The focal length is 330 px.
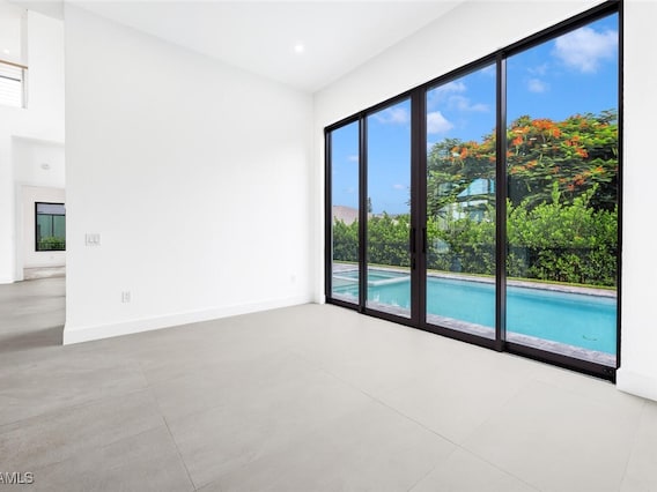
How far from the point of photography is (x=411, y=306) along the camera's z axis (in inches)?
149

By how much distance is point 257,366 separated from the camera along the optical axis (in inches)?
105

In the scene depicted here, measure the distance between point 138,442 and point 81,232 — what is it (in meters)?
2.49

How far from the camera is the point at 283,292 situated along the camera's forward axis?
4896mm

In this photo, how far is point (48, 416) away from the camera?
6.33 ft

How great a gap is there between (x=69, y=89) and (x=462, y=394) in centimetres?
444

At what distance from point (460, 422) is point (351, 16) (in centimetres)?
374

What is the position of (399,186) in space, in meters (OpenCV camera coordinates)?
(0.88, -0.74, 4.03)

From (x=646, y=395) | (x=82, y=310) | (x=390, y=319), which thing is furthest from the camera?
(x=390, y=319)

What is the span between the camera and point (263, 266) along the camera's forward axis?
15.3ft

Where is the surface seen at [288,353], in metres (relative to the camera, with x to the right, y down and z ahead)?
(-0.37, 0.99, 2.96)

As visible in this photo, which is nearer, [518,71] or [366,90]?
[518,71]

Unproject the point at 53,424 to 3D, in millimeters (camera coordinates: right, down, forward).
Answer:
(-1582, 1028, 1846)

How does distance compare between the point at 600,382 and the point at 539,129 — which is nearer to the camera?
the point at 600,382

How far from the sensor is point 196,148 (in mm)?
4011

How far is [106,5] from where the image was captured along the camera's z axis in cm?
321

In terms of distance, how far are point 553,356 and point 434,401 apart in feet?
4.36

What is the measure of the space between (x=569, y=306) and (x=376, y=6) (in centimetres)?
330

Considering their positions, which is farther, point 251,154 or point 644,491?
point 251,154

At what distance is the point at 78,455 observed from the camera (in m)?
1.59

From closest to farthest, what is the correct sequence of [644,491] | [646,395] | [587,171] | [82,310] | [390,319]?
[644,491]
[646,395]
[587,171]
[82,310]
[390,319]

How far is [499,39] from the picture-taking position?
2.92 metres

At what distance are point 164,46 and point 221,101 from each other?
2.67 feet
